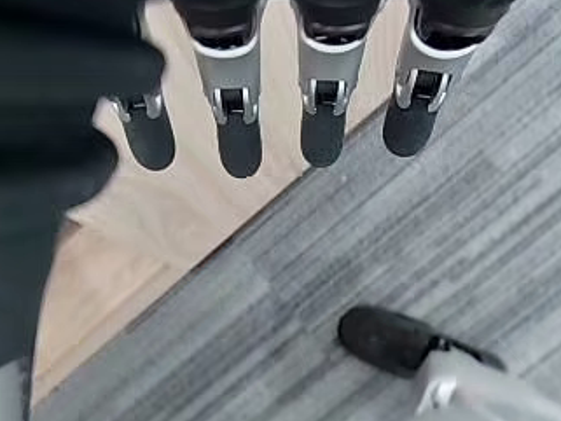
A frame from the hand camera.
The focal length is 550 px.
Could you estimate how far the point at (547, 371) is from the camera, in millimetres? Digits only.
596
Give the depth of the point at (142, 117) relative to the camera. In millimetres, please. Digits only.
153
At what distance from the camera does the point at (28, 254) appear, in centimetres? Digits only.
6.3
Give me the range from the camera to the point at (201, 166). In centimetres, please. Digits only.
48.5
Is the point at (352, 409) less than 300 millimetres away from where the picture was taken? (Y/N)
N
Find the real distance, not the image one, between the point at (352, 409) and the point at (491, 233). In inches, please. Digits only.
9.8
